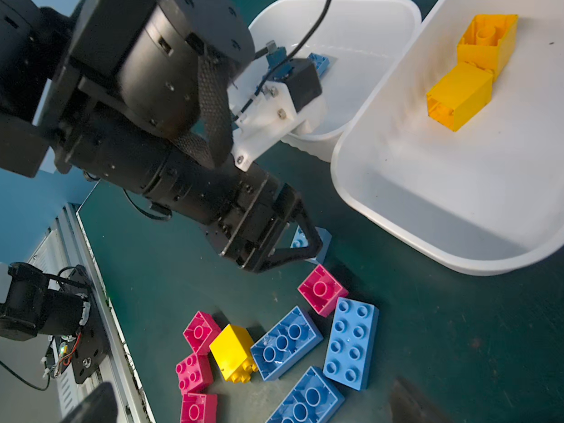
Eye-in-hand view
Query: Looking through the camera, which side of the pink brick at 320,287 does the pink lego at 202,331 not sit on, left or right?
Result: right
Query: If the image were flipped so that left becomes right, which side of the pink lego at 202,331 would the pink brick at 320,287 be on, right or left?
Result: left
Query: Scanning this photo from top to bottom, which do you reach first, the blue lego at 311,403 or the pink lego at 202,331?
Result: the pink lego
